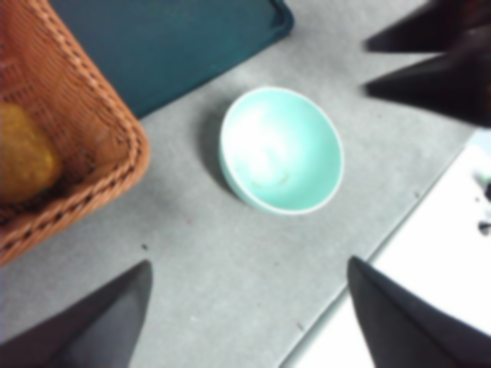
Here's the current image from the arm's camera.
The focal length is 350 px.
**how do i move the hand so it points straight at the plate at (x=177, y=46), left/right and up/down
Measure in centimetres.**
Roughly 7.6 centimetres left and 7.8 centimetres up.

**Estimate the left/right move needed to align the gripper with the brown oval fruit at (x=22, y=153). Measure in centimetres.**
15.1 centimetres left, approximately.

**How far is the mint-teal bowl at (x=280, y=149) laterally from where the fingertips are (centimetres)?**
Maybe 3.0 centimetres right.

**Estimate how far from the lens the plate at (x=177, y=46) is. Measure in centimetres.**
Its depth is about 35.7 centimetres.

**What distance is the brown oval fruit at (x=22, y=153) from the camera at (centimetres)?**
23.0 centimetres or so.

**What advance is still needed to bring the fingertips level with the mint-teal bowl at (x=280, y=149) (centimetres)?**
Around 25.8 centimetres to go.

